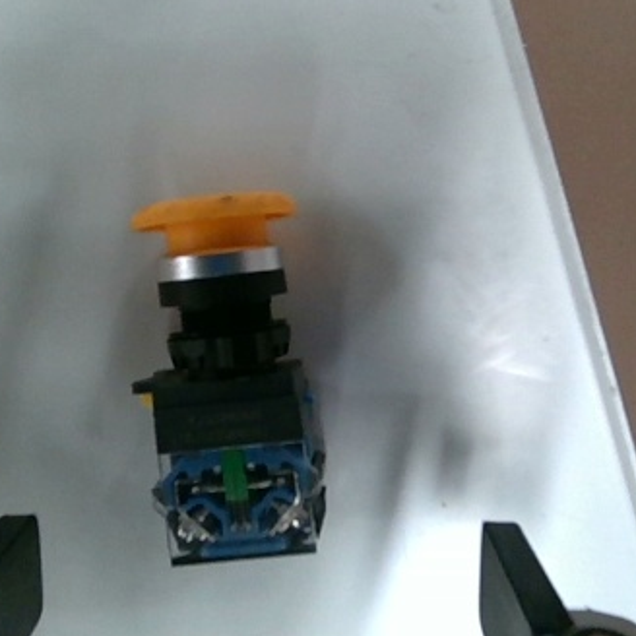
the button near (222, 379) sideways distance from gripper: 10 mm to the left
the button near (222, 379) camera range: 165 mm
required vertical gripper shift to the button near (222, 379), wrist frame: 35 mm up
